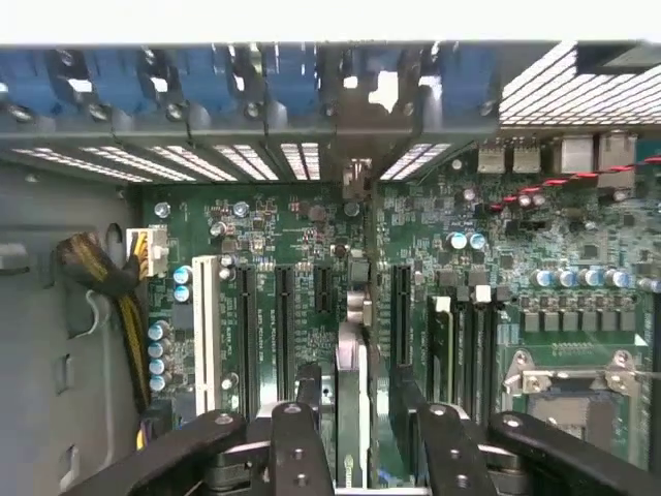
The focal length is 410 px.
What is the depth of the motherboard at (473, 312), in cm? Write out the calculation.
True span ≈ 26.9 cm
Endpoints: (152, 338), (650, 299)
Span in the image = √((650 - 152)² + (338 - 299)²) = 500 px
Depth = focal length · true span / span in the image = 410 · 26.9 / 500 = 22.1 cm
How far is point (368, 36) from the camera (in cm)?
6.5
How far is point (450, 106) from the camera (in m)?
0.103
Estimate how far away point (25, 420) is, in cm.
14.0
